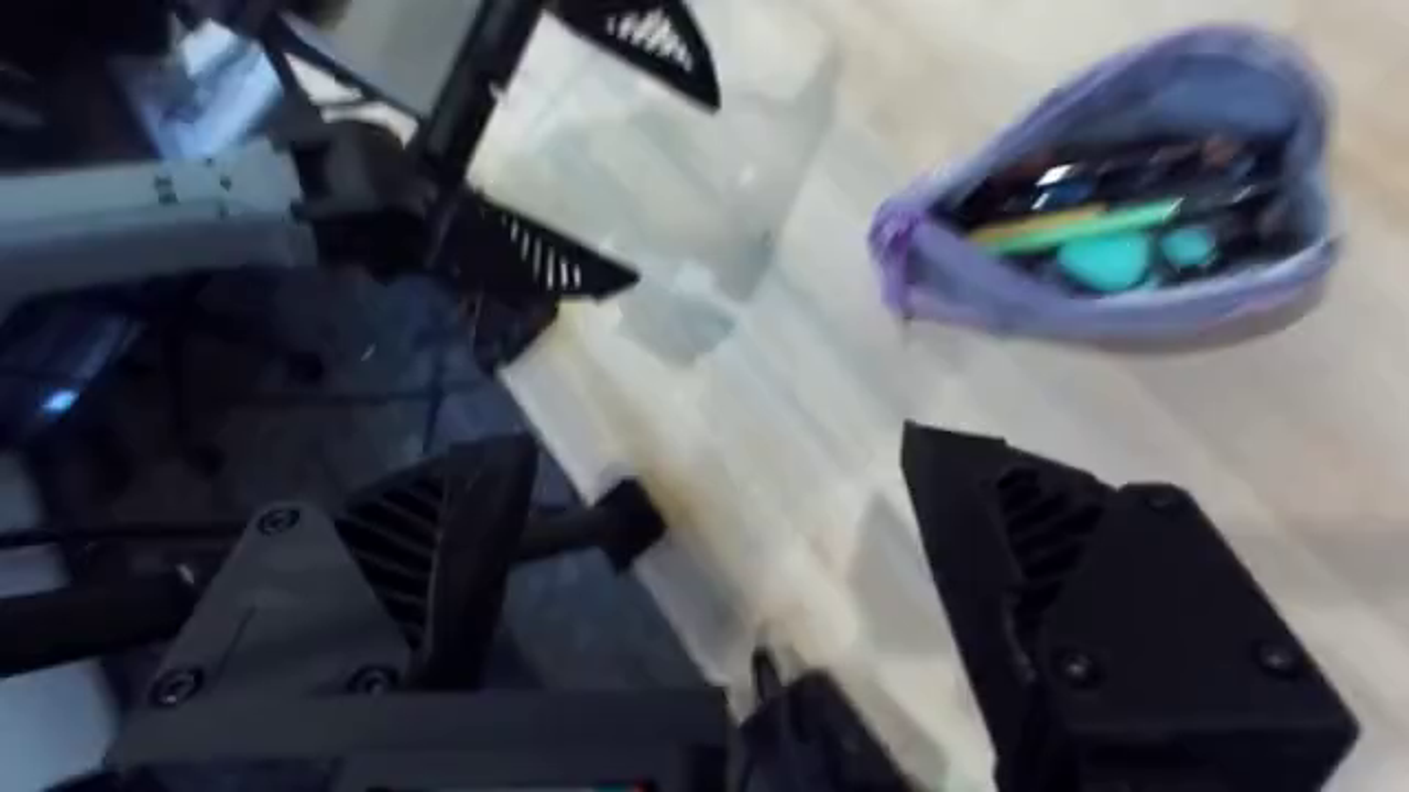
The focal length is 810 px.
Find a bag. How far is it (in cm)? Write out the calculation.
Location: (1216, 80)
Edges: (1072, 83), (1146, 336)
Size in the image = √((1146 − 1072)² + (336 − 83)²) = 264 px
Real size ≈ 12.5 cm
Depth = focal length × real size ÷ size in the image = 810 × 12.5 ÷ 264 = 38.4 cm
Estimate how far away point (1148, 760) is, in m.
0.10
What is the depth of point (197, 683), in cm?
10.9
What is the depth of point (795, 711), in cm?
47.7
